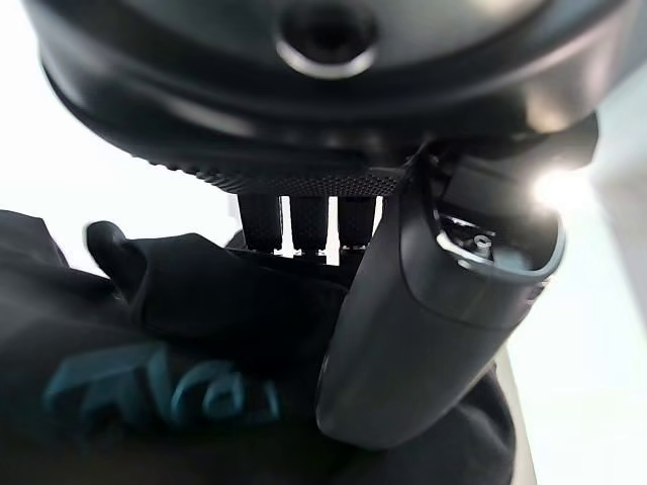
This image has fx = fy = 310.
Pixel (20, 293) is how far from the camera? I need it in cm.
about 13.1 cm
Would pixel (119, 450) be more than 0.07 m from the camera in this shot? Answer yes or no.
yes
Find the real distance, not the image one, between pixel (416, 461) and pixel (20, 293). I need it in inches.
about 6.8 in
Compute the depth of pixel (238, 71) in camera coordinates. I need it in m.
about 0.054 m
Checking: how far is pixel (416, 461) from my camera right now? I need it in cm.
about 10.3 cm
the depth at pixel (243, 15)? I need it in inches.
about 1.9 in
